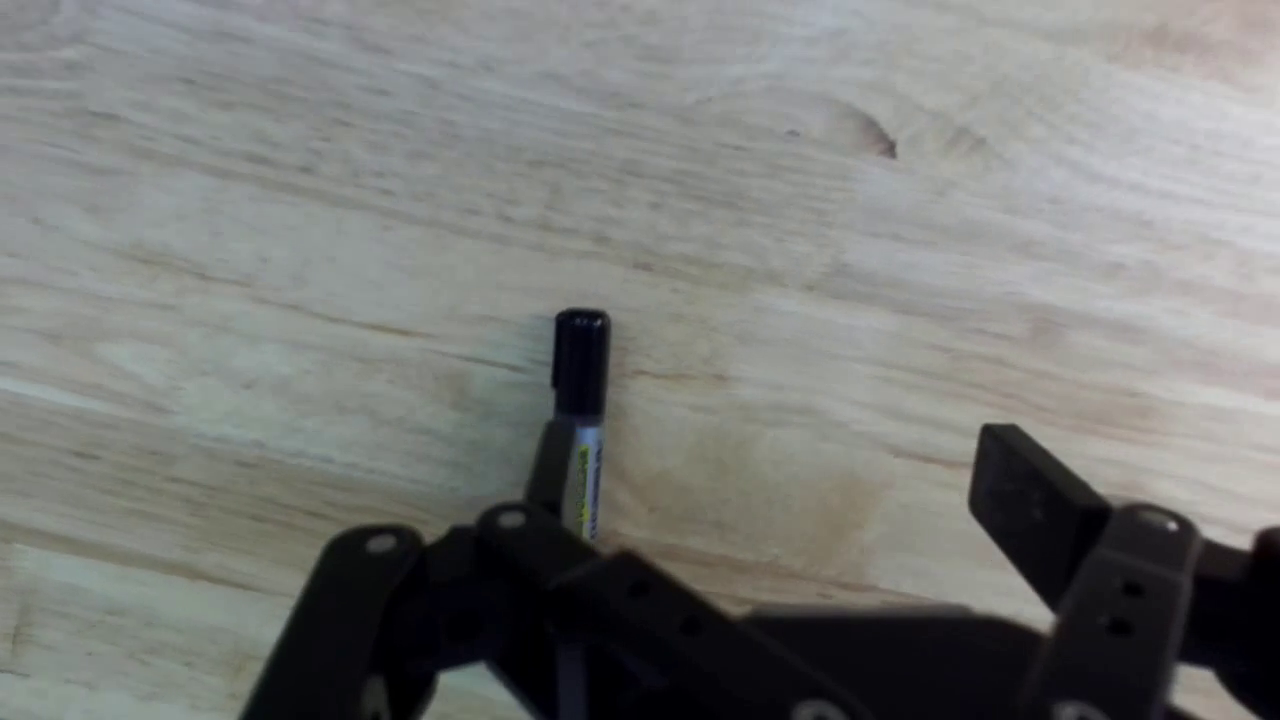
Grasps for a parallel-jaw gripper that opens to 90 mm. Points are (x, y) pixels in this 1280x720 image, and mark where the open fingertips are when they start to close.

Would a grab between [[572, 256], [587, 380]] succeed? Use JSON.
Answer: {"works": false, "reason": "finger_hits_object"}

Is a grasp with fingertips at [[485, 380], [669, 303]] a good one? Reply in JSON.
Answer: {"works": true}

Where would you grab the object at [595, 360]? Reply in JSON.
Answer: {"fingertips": [[522, 376], [638, 382]]}

